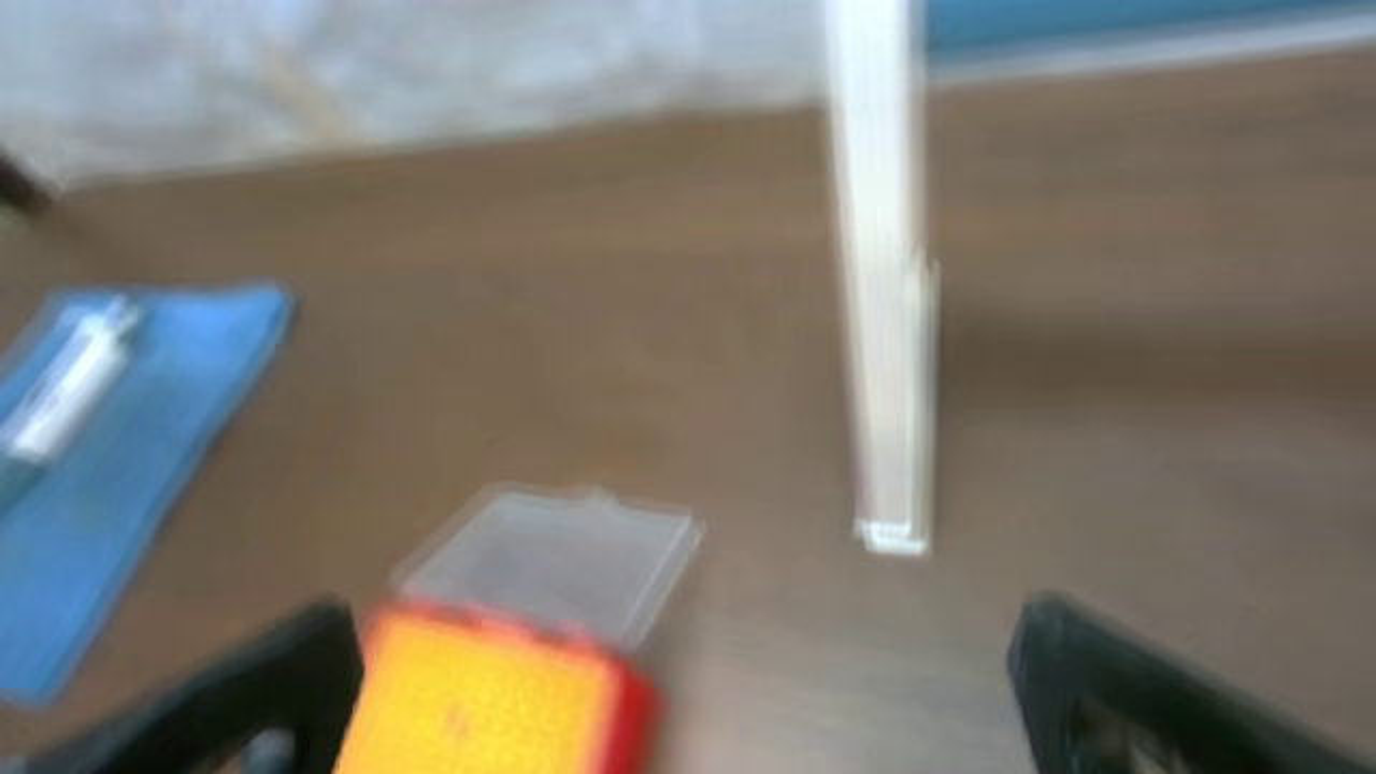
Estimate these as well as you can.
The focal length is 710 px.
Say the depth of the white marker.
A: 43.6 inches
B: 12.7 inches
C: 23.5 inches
C: 23.5 inches
